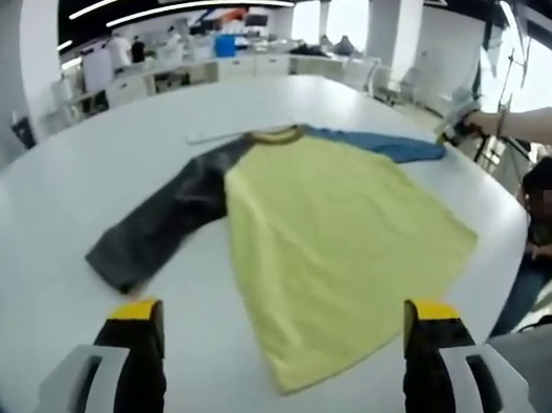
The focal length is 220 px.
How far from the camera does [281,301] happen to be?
0.20 meters

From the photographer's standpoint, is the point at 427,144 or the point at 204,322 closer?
the point at 204,322

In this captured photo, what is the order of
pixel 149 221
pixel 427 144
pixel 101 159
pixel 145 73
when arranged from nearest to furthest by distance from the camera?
pixel 149 221
pixel 101 159
pixel 427 144
pixel 145 73

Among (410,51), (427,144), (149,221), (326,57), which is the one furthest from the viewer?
(410,51)

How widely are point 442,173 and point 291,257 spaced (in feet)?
1.36

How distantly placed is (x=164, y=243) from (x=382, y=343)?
266 millimetres

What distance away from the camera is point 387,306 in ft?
0.65

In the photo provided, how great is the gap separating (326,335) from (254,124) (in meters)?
0.47

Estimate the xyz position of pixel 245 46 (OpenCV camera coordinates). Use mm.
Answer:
(-767, -3824, 4297)

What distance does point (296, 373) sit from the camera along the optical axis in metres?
0.15

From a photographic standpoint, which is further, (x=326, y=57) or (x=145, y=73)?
(x=326, y=57)

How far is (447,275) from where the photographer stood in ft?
0.71

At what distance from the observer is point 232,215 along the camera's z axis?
0.28 m

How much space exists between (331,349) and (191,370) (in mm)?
128

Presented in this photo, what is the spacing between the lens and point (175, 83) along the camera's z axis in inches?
141.41

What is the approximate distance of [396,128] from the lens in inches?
22.26

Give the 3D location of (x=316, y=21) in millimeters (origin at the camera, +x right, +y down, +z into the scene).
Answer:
(1007, -4838, 4247)

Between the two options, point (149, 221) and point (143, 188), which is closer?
point (149, 221)

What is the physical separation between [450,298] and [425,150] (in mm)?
416

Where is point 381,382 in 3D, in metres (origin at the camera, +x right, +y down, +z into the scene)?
(0.095, 0.160, 0.138)

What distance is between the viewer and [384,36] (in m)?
2.86

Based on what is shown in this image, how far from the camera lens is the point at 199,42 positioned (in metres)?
1.70

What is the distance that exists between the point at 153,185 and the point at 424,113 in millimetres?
4469
